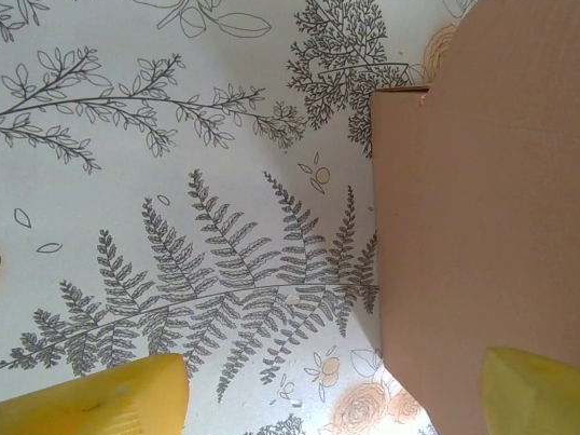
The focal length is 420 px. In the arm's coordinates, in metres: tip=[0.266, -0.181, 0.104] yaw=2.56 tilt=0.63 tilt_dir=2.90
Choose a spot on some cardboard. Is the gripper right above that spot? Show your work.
Cardboard: pixel (522, 173)
Where the gripper would land: (203, 260)
Offset right in the picture ≈ 0.062 m
Offset up in the picture ≈ 0.038 m
Picture right, in the arm's axes = (cos(yaw), sin(yaw)) = (cos(2.56), sin(2.56)) = (-0.836, 0.549)
Picture up, in the arm's axes = (-sin(yaw), cos(yaw)) = (-0.549, -0.836)
Move = offset right · picture right + offset up · picture up = 0.062 · (-0.836, 0.549) + 0.038 · (-0.549, -0.836) = (-0.073, 0.002) m
New position = tip + move = (0.266, -0.181) + (-0.073, 0.002) = (0.193, -0.179) m
Distance to move = √((-0.073)² + 0.002²) = 0.073 m
Lined up (within 0.02 m)? 0.073 ≥ 0.02, so no
